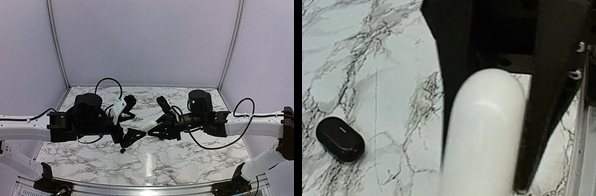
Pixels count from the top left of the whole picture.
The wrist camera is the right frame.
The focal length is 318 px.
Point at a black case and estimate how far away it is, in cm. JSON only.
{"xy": [340, 140], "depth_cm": 34.8}
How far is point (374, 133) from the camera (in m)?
0.381
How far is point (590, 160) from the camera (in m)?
0.356
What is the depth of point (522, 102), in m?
0.104
